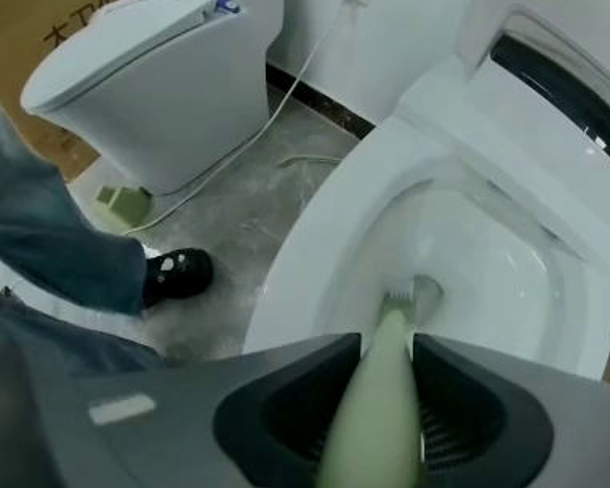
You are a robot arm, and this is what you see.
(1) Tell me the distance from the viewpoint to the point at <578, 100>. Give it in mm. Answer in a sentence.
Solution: The z-distance from the camera to the point at <578, 100> is 108 millimeters.
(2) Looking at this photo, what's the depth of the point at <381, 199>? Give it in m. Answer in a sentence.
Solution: Looking through the camera, the point at <381, 199> is about 0.220 meters away.
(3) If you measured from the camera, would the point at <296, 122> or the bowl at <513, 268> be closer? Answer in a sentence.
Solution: Comparing the point at <296, 122> and the bowl at <513, 268>, the smaller distance from the camera belongs to the bowl at <513, 268>.
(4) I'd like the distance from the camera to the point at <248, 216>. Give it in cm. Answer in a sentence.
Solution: In camera coordinates, the point at <248, 216> has a depth of 66.0 centimeters.
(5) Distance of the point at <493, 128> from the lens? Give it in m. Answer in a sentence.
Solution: The camera sees the point at <493, 128> at a depth of 0.188 meters.
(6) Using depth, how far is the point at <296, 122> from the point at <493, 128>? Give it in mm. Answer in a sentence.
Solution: The Euclidean distance from the point at <296, 122> to the point at <493, 128> measures 689 millimeters.
